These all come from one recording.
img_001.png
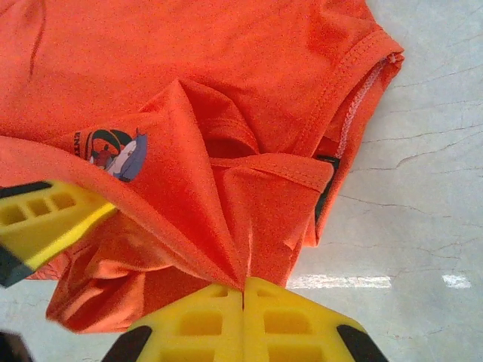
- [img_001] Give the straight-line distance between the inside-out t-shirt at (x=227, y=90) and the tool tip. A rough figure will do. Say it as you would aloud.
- five inches
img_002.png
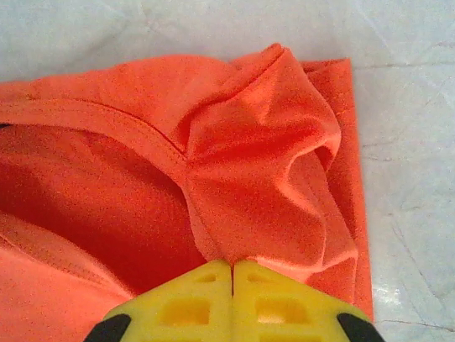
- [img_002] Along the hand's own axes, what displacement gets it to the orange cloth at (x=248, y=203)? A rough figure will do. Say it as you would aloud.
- zero inches right, then zero inches up, then one inch forward
